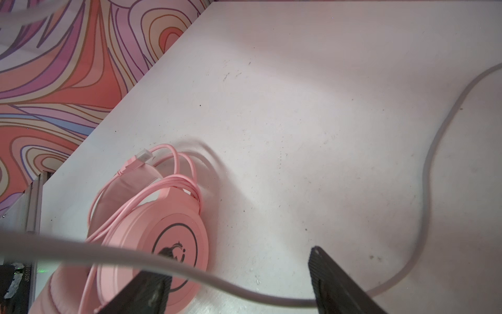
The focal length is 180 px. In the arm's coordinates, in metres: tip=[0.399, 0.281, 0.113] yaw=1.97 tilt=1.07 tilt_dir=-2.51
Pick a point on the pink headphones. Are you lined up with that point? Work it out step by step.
Pink headphones: pixel (152, 226)
Where the gripper would land, going straight down: (279, 263)
Gap right in the picture: about -0.089 m
Gap up in the picture: about 0.026 m
Picture right, in the arm's axes = (cos(yaw), sin(yaw)) = (cos(1.97), sin(1.97)) = (-0.389, 0.921)
Picture up, in the arm's axes = (-sin(yaw), cos(yaw)) = (-0.921, -0.389)
Move = gap right * picture right + gap up * picture up = -0.089 * (-0.389, 0.921) + 0.026 * (-0.921, -0.389) = (0.011, -0.092) m
Goal = tip + move = (0.399, 0.281) + (0.011, -0.092) = (0.410, 0.189) m
Distance to move = sqrt(0.011^2 + (-0.092)^2) = 0.093 m
Lined up (within 0.02 m)? 0.093 >= 0.02, so no
